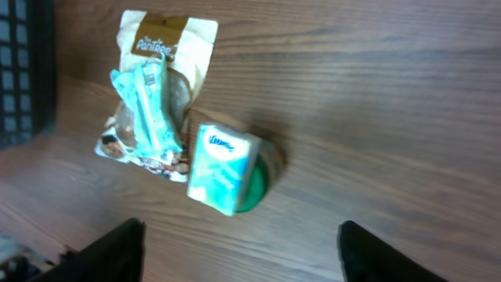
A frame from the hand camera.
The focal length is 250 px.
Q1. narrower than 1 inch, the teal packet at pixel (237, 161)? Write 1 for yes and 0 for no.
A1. 0

